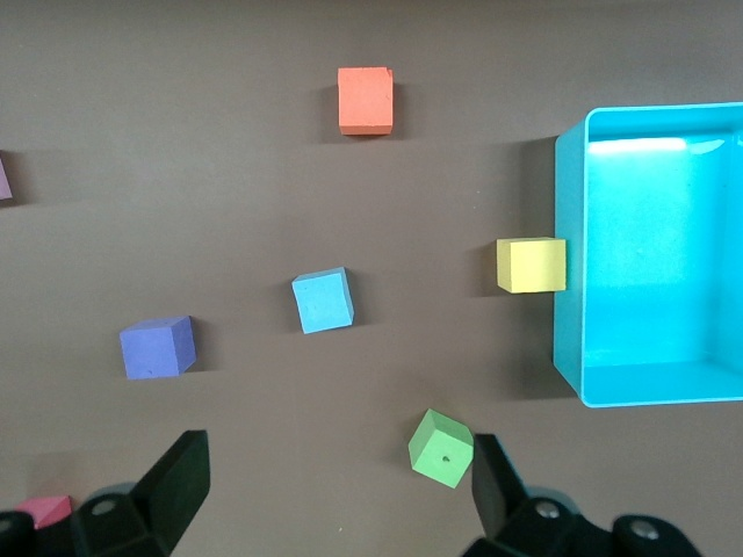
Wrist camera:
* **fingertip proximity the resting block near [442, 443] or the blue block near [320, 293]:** the blue block
